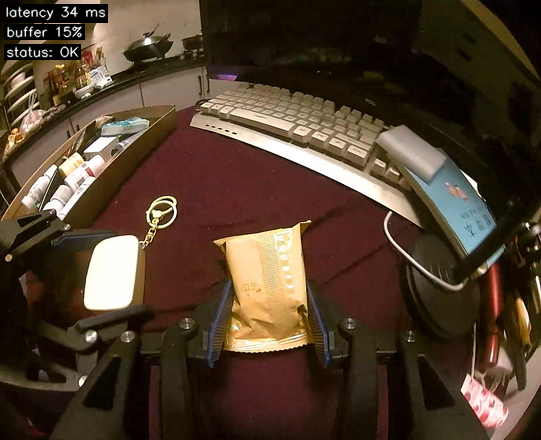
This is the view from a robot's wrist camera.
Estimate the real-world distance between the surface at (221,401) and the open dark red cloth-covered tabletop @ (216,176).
The real-world distance between the surface at (221,401) and the open dark red cloth-covered tabletop @ (216,176) is approximately 204 millimetres.

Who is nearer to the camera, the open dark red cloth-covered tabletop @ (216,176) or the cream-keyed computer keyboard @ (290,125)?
Of the open dark red cloth-covered tabletop @ (216,176) and the cream-keyed computer keyboard @ (290,125), the camera is closer to the open dark red cloth-covered tabletop.

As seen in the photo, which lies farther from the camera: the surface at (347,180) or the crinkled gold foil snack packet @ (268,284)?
Of the pair the surface at (347,180) and the crinkled gold foil snack packet @ (268,284), the one farther out is the surface at (347,180).

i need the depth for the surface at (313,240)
The depth at the surface at (313,240) is 168 millimetres.

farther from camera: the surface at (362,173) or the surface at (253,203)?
Ranking the surface at (362,173) and the surface at (253,203) by depth, the farther comes out as the surface at (362,173).

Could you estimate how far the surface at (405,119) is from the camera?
The picture puts the surface at (405,119) at a depth of 227 millimetres.

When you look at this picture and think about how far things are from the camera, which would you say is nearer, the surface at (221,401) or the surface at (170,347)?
For the surface at (221,401) versus the surface at (170,347), closer to the camera is the surface at (170,347).

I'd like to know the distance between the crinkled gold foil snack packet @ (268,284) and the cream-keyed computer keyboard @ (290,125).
Measured point to point, the crinkled gold foil snack packet @ (268,284) and the cream-keyed computer keyboard @ (290,125) are 217 millimetres apart.

